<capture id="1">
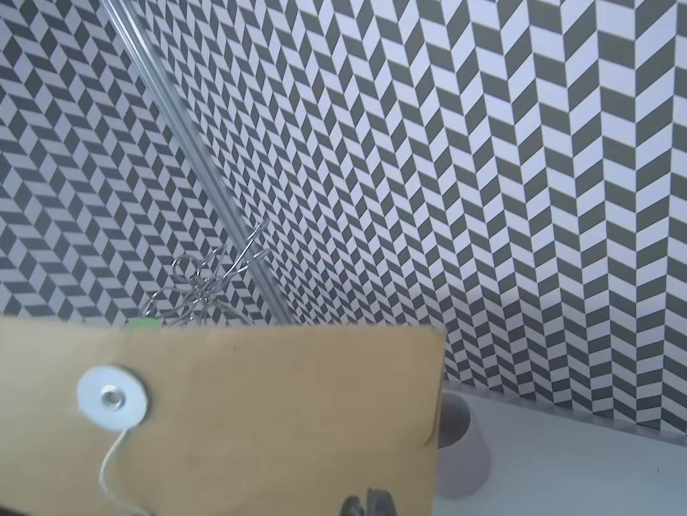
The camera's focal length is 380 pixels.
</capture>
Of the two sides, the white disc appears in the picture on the left.
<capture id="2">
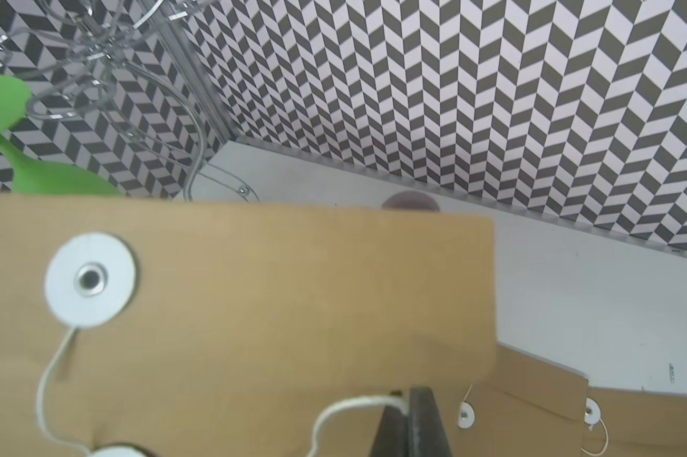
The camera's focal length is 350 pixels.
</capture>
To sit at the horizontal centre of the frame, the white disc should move right.
